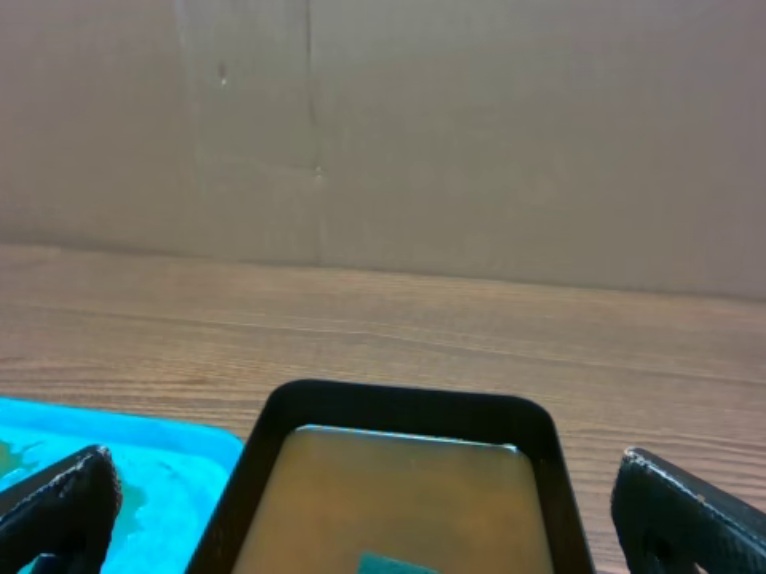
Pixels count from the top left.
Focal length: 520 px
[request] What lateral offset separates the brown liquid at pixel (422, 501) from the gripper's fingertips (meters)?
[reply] Right by 0.036m.
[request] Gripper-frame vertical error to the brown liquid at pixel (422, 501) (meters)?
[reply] Down by 0.181m.
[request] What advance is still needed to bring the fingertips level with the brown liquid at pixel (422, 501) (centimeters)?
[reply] About 16.1cm.
